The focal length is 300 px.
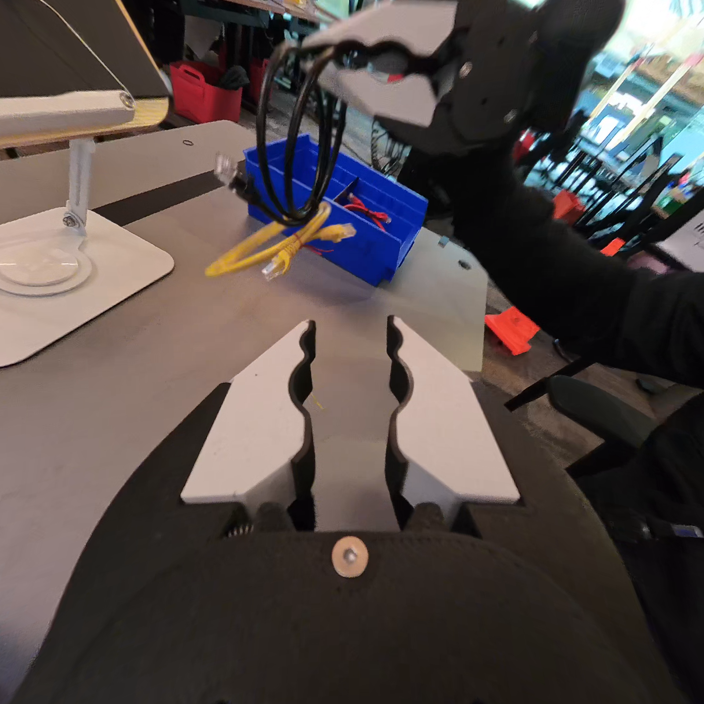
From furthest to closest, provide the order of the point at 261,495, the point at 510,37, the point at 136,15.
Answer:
1. the point at 136,15
2. the point at 510,37
3. the point at 261,495

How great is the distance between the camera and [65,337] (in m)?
0.299

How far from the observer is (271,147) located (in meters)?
0.501

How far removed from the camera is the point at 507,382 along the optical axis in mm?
1627

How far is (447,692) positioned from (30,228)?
543 millimetres

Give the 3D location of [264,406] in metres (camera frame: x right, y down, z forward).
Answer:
(-0.025, 0.015, 0.084)

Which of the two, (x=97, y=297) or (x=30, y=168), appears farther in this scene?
(x=30, y=168)

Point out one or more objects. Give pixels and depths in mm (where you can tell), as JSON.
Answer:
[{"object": "blue bin", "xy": [377, 244], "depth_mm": 465}, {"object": "grey table", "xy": [152, 381], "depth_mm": 302}, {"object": "yellow ethernet cord", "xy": [266, 247]}, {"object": "red cord", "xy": [362, 209]}, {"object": "black coil", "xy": [297, 152]}]

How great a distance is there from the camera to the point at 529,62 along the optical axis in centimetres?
18.7

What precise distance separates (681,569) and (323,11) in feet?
15.065

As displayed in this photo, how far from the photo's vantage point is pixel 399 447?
72 mm

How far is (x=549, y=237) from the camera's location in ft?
1.066

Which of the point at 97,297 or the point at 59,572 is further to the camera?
the point at 97,297

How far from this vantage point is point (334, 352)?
40.8 cm

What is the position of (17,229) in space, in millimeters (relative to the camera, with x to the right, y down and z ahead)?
(-393, -144, 347)

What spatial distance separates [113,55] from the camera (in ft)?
0.896

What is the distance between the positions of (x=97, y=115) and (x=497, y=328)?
6.045 feet

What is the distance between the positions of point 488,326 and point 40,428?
2008 millimetres
